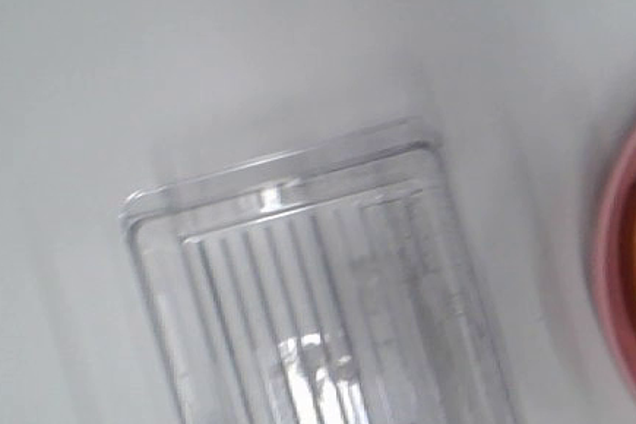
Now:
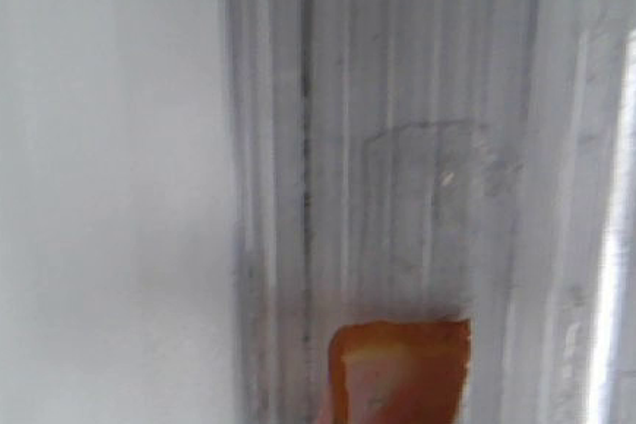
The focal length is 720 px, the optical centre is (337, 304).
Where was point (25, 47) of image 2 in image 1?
[96, 365]
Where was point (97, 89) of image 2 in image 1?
[131, 376]
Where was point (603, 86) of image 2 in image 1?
[388, 310]
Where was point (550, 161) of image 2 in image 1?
[372, 355]
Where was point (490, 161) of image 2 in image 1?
[339, 363]
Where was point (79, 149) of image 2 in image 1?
[128, 407]
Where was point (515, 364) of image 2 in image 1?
out of view
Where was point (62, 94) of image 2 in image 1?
[115, 382]
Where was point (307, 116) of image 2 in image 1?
[236, 363]
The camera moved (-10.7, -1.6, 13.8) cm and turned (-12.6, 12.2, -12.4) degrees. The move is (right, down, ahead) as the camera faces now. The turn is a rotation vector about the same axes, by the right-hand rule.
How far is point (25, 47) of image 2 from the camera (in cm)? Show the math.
Match in image 1: (96, 365)
Lens distortion: small
Corrected for the turn = (96, 365) rotated by (12.6, -12.2, 12.4) degrees = (-86, 127)
Disparity in x = -86 - 25 = -111 px
Pixels from centre = -86 - 337 = -423 px
Depth = (focal length · move right - pixels from centre · move ahead) / disparity = (720 · (-10.7) - (-423) · 13.8) / (-111) = (-7704 - (-5837.4)) / (-111) = -1866.6 / (-111) = 16.8 cm
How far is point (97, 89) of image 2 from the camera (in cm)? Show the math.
Match in image 1: (131, 376)
Lens distortion: small
Corrected for the turn = (131, 376) rotated by (12.6, -12.2, 12.4) degrees = (-45, 148)
Disparity in x = -45 - 97 = -142 px
Pixels from centre = -45 - 337 = -382 px
Depth = (focal length · move right - pixels from centre · move ahead) / disparity = (720 · (-10.7) - (-382) · 13.8) / (-142) = (-7704 - (-5271.6)) / (-142) = -2432.4 / (-142) = 17.1 cm
